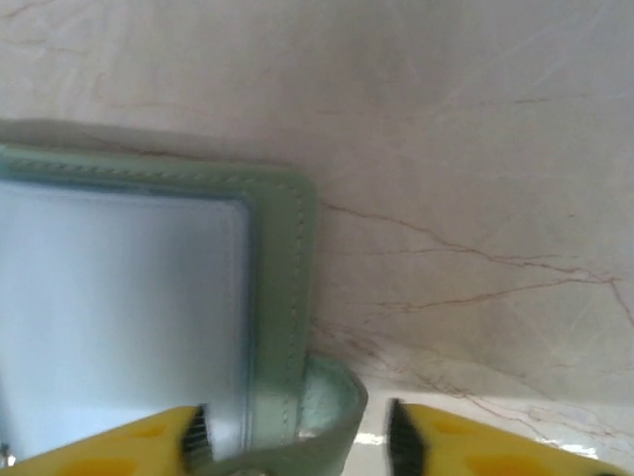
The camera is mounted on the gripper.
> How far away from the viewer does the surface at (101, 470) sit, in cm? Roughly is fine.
7
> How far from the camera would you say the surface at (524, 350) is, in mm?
96
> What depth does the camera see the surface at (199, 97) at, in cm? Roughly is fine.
8
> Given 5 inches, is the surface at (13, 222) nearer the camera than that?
yes
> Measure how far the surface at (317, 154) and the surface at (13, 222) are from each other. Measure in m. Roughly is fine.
0.06
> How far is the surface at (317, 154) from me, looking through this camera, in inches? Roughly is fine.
3
